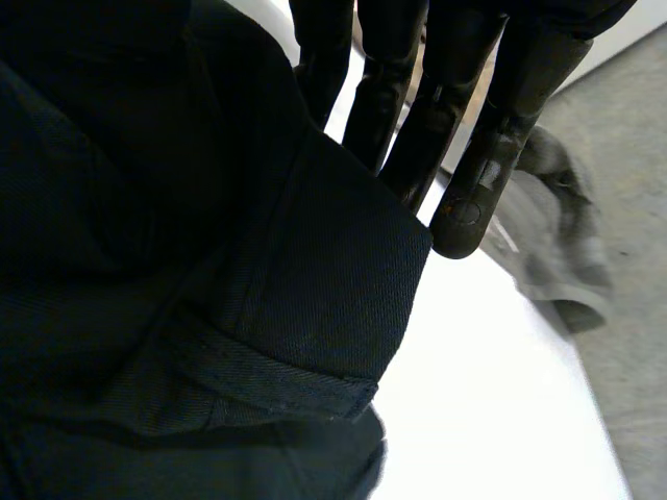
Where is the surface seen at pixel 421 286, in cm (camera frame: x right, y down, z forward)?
(6.6, 2.9, 29.5)

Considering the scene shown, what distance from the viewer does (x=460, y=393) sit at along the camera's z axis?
268 mm

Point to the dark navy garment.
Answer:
[260, 313]

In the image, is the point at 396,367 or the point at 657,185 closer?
the point at 396,367

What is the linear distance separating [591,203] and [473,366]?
0.338 metres

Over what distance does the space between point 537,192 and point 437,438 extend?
0.348 meters

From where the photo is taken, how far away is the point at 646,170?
59.0 cm

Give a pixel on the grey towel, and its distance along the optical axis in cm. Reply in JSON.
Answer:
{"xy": [563, 259], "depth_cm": 51.4}

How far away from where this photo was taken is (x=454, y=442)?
0.784ft

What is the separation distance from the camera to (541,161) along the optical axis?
46.2 centimetres

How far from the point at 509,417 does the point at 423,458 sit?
12.7 centimetres

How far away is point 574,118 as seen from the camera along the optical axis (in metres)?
0.722

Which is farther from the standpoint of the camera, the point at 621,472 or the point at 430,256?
the point at 621,472

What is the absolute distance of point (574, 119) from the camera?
72.1 centimetres

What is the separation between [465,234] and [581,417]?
41.8cm

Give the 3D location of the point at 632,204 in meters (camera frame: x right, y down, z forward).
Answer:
(0.433, -0.060, 0.583)

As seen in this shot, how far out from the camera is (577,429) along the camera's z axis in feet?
1.346

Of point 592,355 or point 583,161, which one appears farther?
point 583,161

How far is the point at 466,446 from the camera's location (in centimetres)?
24.6
